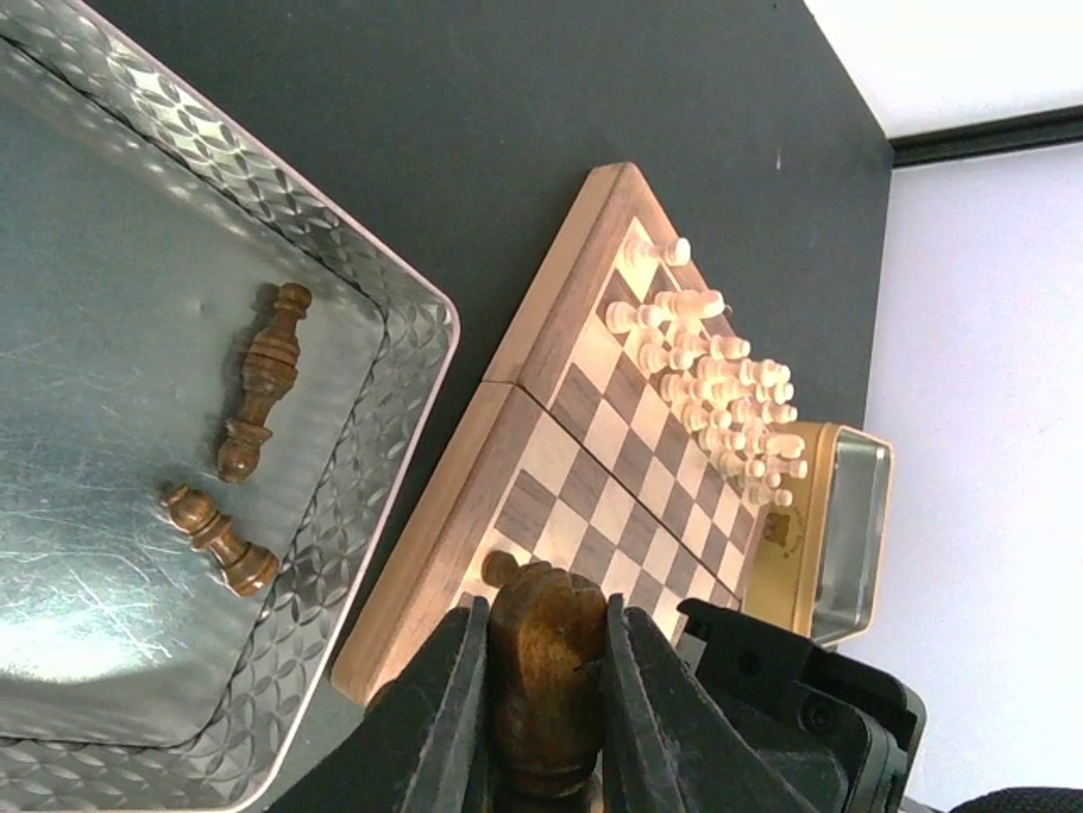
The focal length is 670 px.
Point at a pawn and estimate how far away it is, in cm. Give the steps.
Position in the image: (249, 566)
Edges: (173, 492), (265, 585)
Span in pixels = √((265 − 173)² + (585 − 492)²) = 131 px
Real span ≈ 4.2 cm
Depth = focal length × real span ÷ span in pixels = 670 × 4.2 ÷ 131 = 21.5 cm
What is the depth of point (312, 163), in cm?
24.2
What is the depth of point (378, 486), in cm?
22.7
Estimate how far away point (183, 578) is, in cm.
21.5
